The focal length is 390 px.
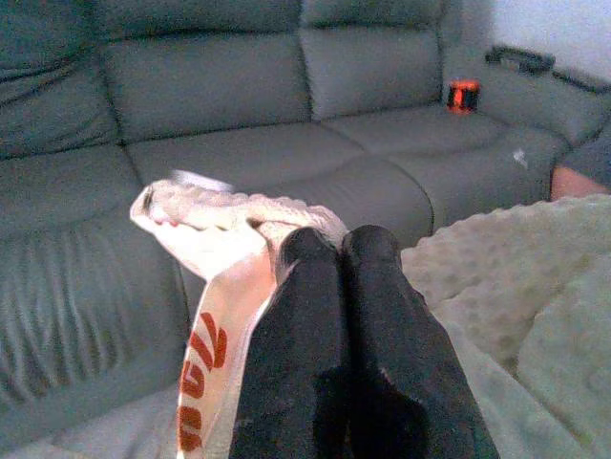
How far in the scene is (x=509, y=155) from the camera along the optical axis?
104.2 cm

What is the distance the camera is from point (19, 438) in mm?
679

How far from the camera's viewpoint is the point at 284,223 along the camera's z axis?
12.6 cm

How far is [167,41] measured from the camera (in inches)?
38.43

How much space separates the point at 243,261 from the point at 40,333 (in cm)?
55.0

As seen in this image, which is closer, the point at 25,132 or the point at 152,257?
the point at 152,257

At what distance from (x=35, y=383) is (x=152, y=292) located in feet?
0.671

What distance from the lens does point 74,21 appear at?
0.870 metres

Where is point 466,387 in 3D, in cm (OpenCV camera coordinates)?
(2.5, 2.5, 6.0)

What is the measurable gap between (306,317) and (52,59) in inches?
41.49

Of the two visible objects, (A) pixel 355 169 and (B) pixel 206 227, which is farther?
(A) pixel 355 169

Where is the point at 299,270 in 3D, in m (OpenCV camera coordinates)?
(-0.002, 0.008, 0.075)

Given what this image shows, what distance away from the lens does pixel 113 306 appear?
0.571 m

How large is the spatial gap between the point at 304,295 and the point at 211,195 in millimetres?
110

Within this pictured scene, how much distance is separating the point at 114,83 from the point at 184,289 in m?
0.622

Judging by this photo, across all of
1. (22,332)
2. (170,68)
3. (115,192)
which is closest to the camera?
(22,332)

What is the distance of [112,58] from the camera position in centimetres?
94.0

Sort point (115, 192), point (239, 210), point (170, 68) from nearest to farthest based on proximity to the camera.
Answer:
point (239, 210) < point (115, 192) < point (170, 68)

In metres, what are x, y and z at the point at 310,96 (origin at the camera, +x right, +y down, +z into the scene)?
(0.008, -0.406, 1.184)

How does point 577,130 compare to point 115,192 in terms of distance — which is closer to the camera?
point 115,192

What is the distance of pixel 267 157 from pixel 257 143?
0.083 metres

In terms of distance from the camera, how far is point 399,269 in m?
0.082

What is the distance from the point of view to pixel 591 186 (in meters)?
0.973
